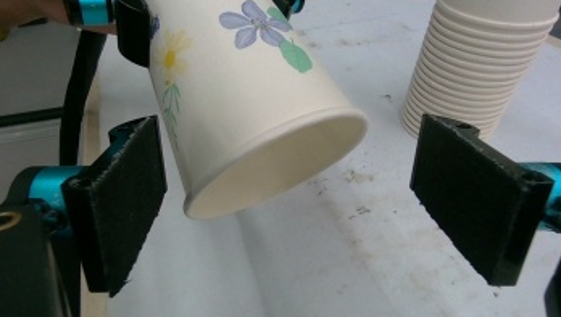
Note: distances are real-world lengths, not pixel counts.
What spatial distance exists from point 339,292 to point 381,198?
0.076 m

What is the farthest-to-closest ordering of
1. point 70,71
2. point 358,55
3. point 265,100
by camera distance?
point 70,71
point 358,55
point 265,100

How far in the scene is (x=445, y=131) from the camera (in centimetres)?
9.7

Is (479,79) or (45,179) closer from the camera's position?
(45,179)

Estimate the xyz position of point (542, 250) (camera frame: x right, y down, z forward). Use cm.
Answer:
(15.4, 5.4, 21.5)

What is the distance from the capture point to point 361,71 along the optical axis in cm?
37.1

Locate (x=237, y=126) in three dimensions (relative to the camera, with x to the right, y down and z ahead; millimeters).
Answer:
(-12, -9, 94)

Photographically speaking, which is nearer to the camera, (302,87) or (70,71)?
(302,87)

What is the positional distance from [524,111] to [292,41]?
301 mm

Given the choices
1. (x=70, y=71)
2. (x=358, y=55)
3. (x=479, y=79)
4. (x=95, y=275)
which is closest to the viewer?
(x=95, y=275)

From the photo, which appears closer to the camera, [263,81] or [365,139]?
[263,81]

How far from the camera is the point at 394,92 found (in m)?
0.341

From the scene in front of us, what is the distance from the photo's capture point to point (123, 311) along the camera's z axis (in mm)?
179

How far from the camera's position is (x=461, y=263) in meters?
0.207

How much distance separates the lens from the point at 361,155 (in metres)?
0.274

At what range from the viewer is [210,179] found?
0.317 feet

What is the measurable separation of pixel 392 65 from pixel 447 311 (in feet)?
0.884

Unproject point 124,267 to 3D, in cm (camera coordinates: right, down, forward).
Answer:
(-3.7, 2.6, 8.0)

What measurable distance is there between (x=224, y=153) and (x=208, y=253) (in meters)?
0.129

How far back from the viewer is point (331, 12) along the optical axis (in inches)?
19.47

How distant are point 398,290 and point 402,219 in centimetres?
5.0

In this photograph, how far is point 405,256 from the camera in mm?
209
